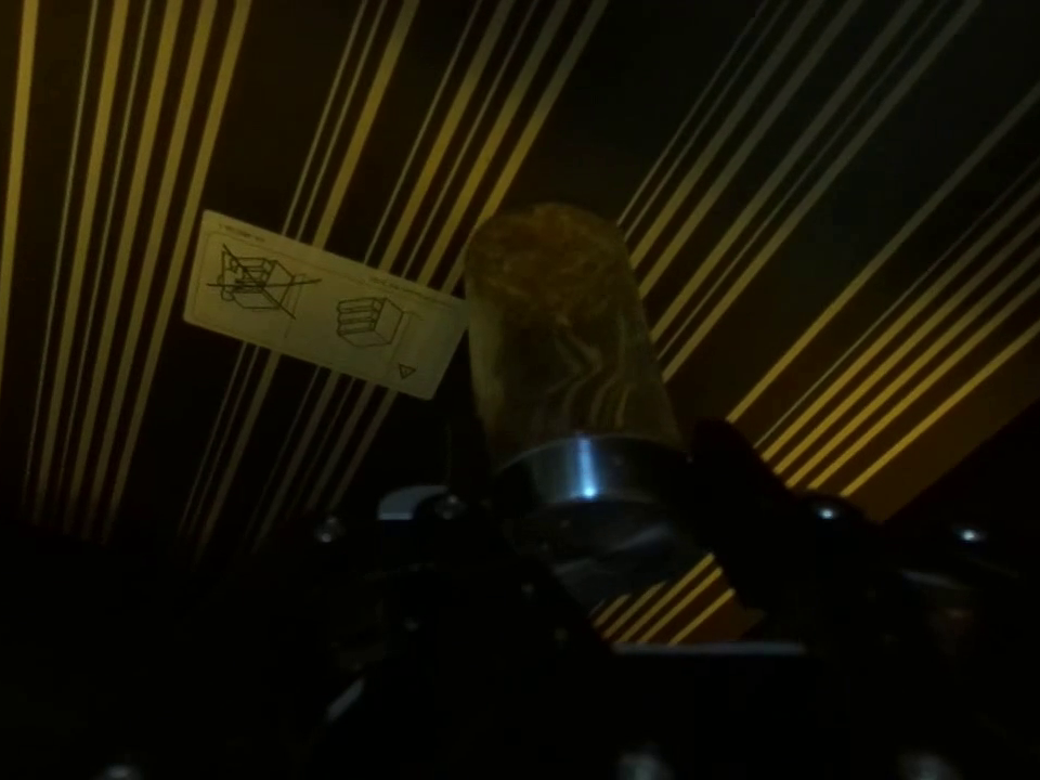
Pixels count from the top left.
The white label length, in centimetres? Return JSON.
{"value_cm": 10.0}
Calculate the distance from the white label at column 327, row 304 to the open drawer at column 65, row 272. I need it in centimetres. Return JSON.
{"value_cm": 9.6}
